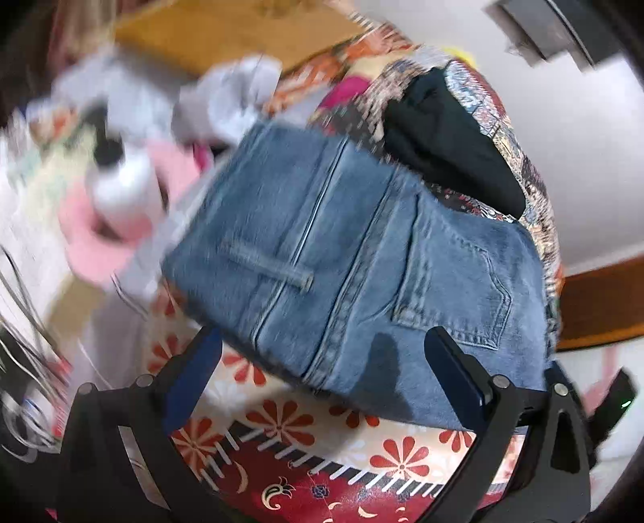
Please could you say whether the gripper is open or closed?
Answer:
It is open.
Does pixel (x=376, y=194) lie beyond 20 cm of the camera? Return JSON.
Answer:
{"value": false}
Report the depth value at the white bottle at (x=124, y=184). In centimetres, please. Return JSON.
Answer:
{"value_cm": 14.3}
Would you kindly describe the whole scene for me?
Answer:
A folded pair of blue jeans lies on patterned fabric, with a black cloth and other colourful fabrics piled behind it. To the left is blurry clutter, including a white bottle, a pink ring-shaped object and some cables. Dark gripper jaws reach in from the bottom of the view.
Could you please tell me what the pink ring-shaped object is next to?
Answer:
It is next to a white bottle with a dark top.
